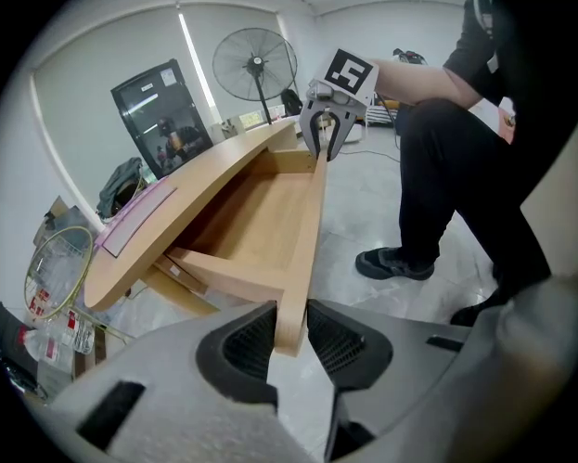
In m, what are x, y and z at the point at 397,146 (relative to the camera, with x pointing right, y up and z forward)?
(1.301, 1.031, 1.276)

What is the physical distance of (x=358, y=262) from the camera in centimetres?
48.7

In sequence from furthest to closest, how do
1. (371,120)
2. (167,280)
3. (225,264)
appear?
(371,120), (167,280), (225,264)

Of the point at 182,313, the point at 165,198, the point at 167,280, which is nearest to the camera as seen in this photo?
the point at 167,280

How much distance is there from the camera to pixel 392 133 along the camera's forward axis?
1695mm

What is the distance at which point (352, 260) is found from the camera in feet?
1.747

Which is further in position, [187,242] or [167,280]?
[187,242]

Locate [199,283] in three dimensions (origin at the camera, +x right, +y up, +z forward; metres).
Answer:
(-0.150, -0.087, 0.204)

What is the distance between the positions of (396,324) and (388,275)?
1.591ft

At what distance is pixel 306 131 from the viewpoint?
0.224 m

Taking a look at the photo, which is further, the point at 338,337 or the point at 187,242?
the point at 187,242

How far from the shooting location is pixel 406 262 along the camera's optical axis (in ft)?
1.216

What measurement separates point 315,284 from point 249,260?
39.8 cm

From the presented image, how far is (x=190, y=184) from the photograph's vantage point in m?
0.206

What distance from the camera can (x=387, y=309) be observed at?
0.375 m

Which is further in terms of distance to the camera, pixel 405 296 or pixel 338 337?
pixel 405 296

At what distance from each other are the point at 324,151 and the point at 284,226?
18.2 centimetres

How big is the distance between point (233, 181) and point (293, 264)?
389mm

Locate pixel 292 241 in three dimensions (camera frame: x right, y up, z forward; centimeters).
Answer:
(0.5, -1.4, 18.4)

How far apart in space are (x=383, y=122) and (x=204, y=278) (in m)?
3.335

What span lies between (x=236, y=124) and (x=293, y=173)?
5.452ft

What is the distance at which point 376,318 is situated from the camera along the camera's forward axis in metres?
0.060

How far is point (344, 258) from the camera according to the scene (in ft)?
1.793
